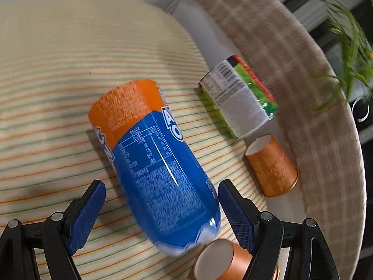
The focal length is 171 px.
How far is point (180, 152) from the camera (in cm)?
10.8
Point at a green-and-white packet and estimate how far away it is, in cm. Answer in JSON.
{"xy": [240, 98], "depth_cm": 18.8}
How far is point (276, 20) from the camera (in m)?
0.18
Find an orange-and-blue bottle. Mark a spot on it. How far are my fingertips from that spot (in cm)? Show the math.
Where the fingertips would meet: at (163, 182), depth ~ 12.9 cm
Orange-and-blue bottle: at (157, 161), depth ~ 10.1 cm
Forward = object depth - fingertip depth = 10.1 - 12.9 = -2.8 cm
Right of the fingertips ~ -0.4 cm
Down from the fingertips ~ -2.1 cm
Distance = sqrt(forward**2 + right**2 + down**2) = sqrt((-2.8)**2 + (-0.4)**2 + (-2.1)**2) = 3.5 cm
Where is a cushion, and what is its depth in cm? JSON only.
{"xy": [289, 43], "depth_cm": 18.2}
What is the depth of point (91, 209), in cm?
8.6
